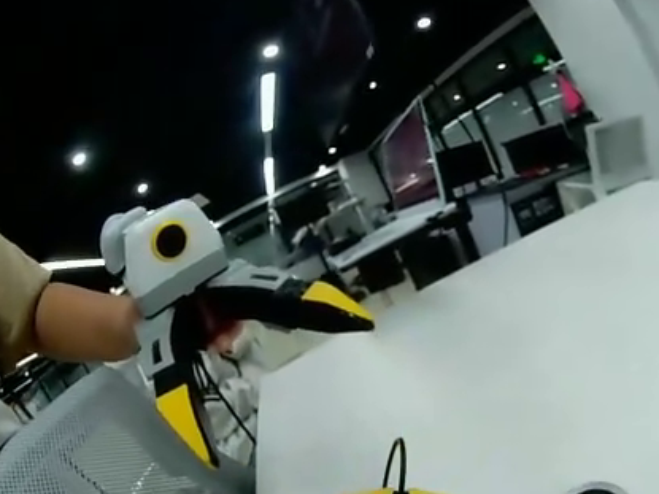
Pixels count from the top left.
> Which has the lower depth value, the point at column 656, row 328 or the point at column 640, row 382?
the point at column 640, row 382
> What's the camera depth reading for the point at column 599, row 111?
1.66 meters
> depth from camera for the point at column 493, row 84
3.31 meters
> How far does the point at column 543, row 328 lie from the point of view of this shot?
0.27 meters
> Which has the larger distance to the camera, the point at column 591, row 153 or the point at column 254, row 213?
the point at column 254, row 213
